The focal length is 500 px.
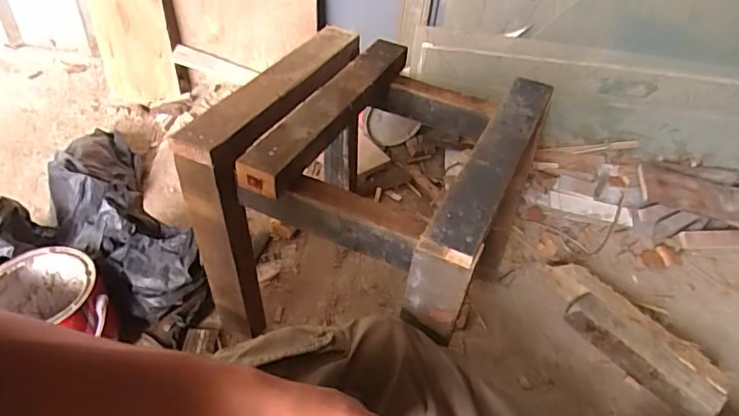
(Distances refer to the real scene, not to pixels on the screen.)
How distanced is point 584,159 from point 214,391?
1.107 meters

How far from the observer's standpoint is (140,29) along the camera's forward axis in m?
1.217

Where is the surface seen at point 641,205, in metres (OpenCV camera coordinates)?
(0.605, -0.005, 1.112)

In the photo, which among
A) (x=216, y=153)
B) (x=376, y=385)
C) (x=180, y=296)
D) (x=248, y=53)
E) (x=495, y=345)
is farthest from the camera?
(x=248, y=53)

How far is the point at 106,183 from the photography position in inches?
36.93

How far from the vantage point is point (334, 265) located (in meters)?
0.966

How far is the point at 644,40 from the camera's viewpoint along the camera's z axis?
1236 mm

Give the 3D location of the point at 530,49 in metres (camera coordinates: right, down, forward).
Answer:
(0.408, -0.403, 1.270)

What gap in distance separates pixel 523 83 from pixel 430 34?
599 mm

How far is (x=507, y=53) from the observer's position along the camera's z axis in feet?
4.167

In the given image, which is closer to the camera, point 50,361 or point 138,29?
point 50,361

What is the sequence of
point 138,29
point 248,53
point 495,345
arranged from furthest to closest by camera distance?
point 248,53
point 138,29
point 495,345

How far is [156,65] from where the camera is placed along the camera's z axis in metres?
1.273

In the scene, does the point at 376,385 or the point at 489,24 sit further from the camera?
the point at 489,24

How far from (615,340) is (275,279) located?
1.977 feet

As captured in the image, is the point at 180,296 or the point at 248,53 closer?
the point at 180,296

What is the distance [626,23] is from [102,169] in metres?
1.235

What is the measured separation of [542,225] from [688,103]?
1.841ft

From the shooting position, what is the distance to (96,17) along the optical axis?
1.268 metres

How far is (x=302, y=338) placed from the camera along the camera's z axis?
1.561 feet

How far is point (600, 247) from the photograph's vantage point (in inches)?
41.40

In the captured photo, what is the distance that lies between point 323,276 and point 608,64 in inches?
35.61

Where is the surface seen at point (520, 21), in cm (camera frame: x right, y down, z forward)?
(37.8, -46.6, 125.3)
